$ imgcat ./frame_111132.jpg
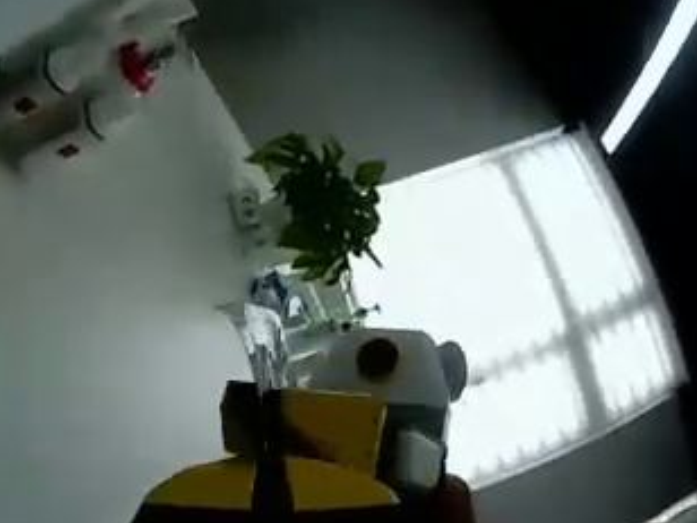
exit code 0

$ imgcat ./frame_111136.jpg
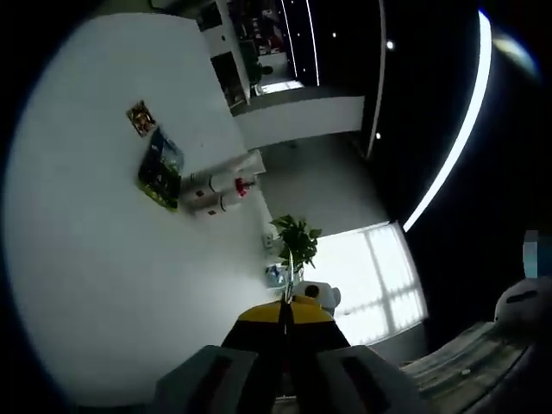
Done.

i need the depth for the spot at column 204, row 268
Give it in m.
0.38

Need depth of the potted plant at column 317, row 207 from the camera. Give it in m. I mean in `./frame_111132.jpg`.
1.10

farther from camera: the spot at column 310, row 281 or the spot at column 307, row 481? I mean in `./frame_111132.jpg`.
spot at column 310, row 281

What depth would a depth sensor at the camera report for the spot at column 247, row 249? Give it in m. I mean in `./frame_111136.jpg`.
0.75

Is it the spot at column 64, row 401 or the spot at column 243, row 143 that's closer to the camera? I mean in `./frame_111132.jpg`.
spot at column 64, row 401

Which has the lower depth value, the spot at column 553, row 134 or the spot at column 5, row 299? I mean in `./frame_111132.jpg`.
spot at column 5, row 299

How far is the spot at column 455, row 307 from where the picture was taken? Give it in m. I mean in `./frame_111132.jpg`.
2.49

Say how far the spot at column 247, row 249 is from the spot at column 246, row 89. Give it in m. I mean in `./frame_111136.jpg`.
2.30

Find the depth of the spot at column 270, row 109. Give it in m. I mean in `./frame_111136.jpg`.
2.30

